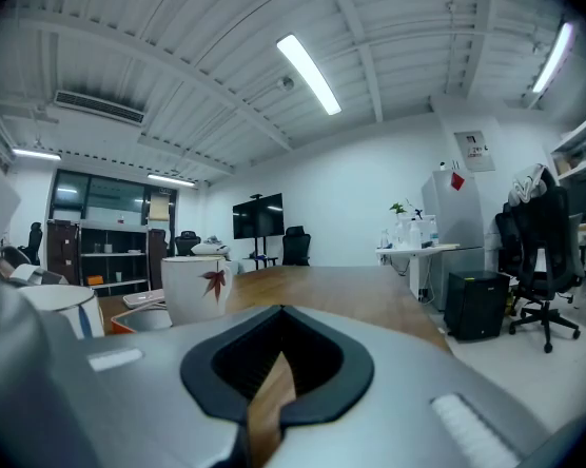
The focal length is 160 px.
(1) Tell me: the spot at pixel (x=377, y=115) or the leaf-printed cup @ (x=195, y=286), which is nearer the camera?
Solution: The leaf-printed cup @ (x=195, y=286), I think.
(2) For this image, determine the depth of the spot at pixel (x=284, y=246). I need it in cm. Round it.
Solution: Roughly 277 cm from the viewpoint.
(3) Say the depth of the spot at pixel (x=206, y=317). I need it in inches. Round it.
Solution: It's about 6 in away.
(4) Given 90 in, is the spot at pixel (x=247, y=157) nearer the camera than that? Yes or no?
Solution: No
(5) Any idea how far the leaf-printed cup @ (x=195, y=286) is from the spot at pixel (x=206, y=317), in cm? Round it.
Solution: 4 cm
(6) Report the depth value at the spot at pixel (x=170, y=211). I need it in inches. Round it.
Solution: Its depth is about 153 in.
